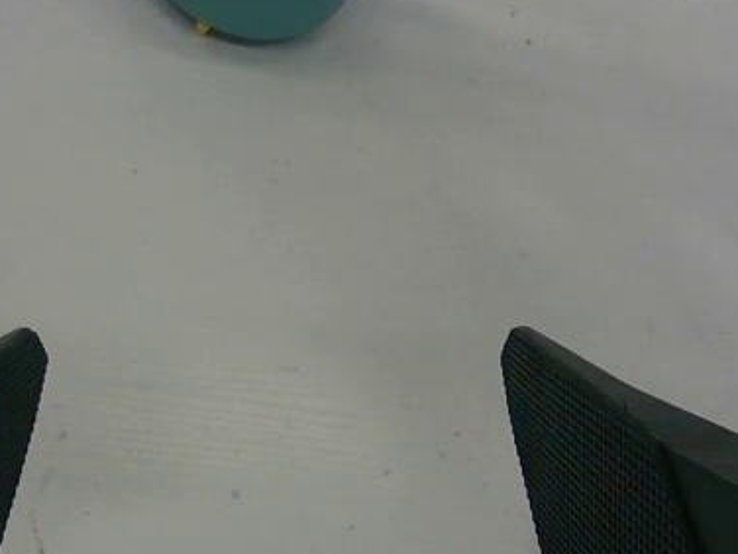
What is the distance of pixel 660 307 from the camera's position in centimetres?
54.5

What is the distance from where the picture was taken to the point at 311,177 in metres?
0.48

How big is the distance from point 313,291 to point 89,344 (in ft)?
0.43

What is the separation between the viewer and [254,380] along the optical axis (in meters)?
0.42

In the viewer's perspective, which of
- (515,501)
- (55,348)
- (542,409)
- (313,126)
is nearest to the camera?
(542,409)

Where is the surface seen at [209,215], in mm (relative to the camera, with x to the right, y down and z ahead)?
(-94, -36, 443)

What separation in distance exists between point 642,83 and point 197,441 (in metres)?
0.45

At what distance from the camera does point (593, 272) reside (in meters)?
0.53

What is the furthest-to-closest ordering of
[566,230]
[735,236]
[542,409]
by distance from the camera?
[735,236], [566,230], [542,409]

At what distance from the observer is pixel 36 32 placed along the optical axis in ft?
1.45

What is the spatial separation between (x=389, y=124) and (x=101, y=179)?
19.4cm

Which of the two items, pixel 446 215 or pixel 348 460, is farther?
pixel 446 215

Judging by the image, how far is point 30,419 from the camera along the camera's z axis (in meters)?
0.14

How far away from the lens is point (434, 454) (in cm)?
44.3

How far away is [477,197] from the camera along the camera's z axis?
1.707 ft

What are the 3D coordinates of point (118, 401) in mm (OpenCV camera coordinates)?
(-130, 64, 388)

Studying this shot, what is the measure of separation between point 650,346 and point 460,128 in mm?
195

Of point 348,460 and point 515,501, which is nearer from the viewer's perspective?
point 348,460

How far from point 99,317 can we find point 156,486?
93 millimetres

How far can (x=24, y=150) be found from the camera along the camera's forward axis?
1.361 feet

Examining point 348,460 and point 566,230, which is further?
point 566,230

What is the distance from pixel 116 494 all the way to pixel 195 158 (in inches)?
7.76

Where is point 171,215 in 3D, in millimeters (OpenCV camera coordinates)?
(-114, -36, 435)
